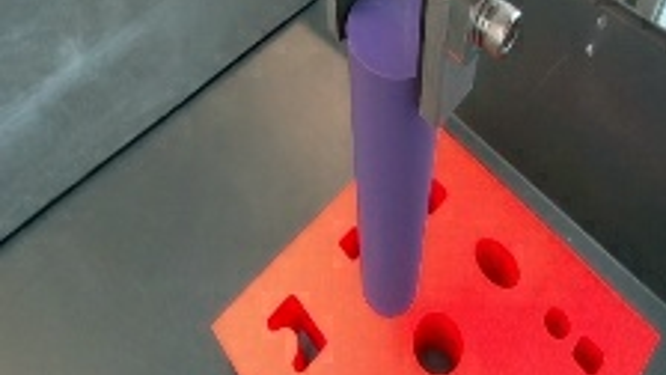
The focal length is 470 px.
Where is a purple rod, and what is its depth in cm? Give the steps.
Pixel: (393, 141)
Edge pixels: (353, 149), (431, 145)
Apparent span = sqrt((431 - 353)**2 + (149 - 145)**2) = 78 px
Physical span ~ 2.8 cm
Depth = focal length * physical span / apparent span = 470 * 2.8 / 78 = 16.9 cm
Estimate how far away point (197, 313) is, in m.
0.395
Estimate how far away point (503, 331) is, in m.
0.329
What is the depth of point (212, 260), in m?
0.419
